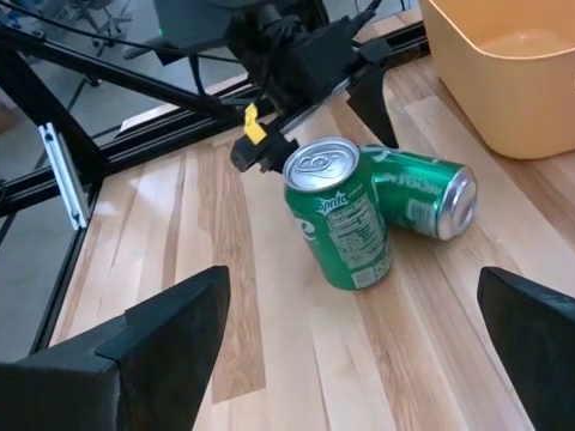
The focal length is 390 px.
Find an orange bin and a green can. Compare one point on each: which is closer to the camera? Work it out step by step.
Orange bin: at (558, 70), depth ≈ 29.0 cm
Green can: at (330, 193), depth ≈ 26.0 cm
Comparison: 26.0 < 29.0
Closer to the camera: green can
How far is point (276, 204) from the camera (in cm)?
45.0
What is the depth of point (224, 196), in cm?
48.7
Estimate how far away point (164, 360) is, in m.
0.071
